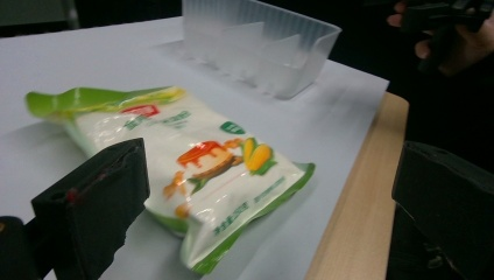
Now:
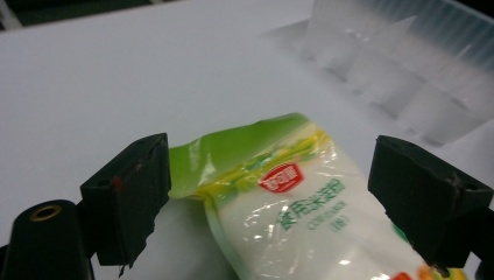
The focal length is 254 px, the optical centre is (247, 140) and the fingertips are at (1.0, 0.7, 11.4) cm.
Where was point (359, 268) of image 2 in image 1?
[180, 140]
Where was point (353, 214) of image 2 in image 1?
[190, 124]
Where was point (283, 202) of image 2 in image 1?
[131, 116]
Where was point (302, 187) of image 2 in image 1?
[156, 116]
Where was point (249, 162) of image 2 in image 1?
[112, 102]
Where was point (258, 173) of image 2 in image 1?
[117, 107]
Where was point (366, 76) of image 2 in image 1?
[226, 60]
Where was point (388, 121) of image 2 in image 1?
[249, 89]
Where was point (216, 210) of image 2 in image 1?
[72, 119]
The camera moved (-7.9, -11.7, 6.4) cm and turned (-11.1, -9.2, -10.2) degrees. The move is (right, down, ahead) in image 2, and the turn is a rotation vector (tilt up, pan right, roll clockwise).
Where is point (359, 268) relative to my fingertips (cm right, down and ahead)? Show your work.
In image 1: (180, 140)
Lens distortion: small
Corrected for the turn = (180, 140) rotated by (11.1, 9.2, 10.2) degrees = (227, 83)
Shift in y = 83 − 268 = -185 px
Pixels from centre = 83 − 140 = -57 px
Depth = (focal length × move down − pixels from centre × move ahead) ÷ shift = (254 × (-11.7) − (-57) × 6.4) ÷ (-185) = (-2971.8 − (-364.8)) ÷ (-185) = -2607 ÷ (-185) = 14.1 cm
Right of the camera = (x − centre x) × depth ÷ focal length = (359 − 247) × 14.1 ÷ 254 = 6.2 cm
Down from the camera = (y − centre y) × depth ÷ focal length = (268 − 140) × 14.1 ÷ 254 = 7.1 cm
Offset = (right, down, depth) − fingertips = (6.2, 7.1, 14.1) − (1.0, 0.7, 11.4) = (5.2, 6.4, 2.7) cm
Between the fingers? no
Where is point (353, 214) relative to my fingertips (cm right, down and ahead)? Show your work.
In image 1: (190, 124)
Lens distortion: small
Corrected for the turn = (190, 124) rotated by (11.1, 9.2, 10.2) degrees = (239, 68)
Shift in y = 68 − 214 = -146 px
Pixels from centre = 68 − 140 = -72 px
Depth = (focal length × move down − pixels from centre × move ahead) ÷ shift = (254 × (-11.7) − (-72) × 6.4) ÷ (-146) = (-2971.8 − (-460.8)) ÷ (-146) = -2511 ÷ (-146) = 17.2 cm
Right of the camera = (x − centre x) × depth ÷ focal length = (353 − 247) × 17.2 ÷ 254 = 7.2 cm
Down from the camera = (y − centre y) × depth ÷ focal length = (214 − 140) × 17.2 ÷ 254 = 5.0 cm
Offset = (right, down, depth) − fingertips = (7.2, 5.0, 17.2) − (1.0, 0.7, 11.4) = (6.2, 4.3, 5.8) cm
Between the fingers? no
